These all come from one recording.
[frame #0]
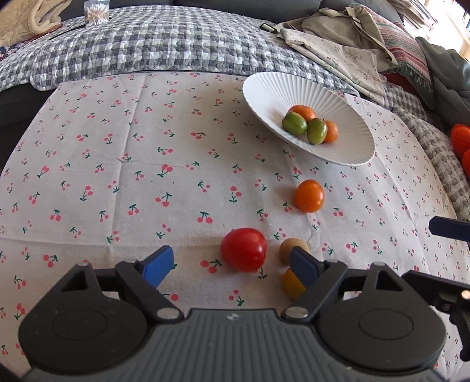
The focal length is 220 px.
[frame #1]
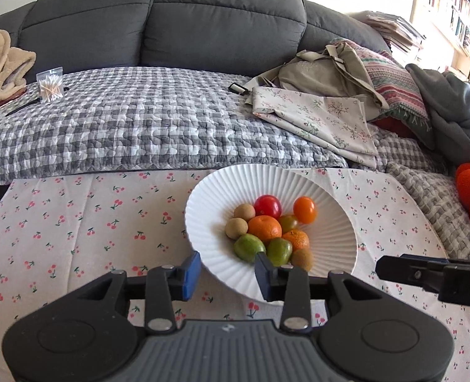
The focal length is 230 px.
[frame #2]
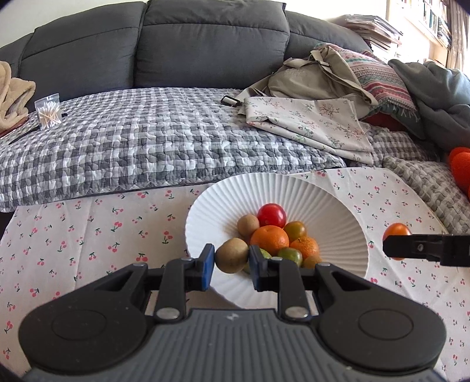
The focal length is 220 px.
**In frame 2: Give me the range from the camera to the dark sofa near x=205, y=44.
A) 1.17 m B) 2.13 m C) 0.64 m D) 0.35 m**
C

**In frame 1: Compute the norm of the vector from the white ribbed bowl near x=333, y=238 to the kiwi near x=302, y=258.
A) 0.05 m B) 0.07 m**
B

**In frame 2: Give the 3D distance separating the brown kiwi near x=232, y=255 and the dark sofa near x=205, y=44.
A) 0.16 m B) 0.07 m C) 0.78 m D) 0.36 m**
C

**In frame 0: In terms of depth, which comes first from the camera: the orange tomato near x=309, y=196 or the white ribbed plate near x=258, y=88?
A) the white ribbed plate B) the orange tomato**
B

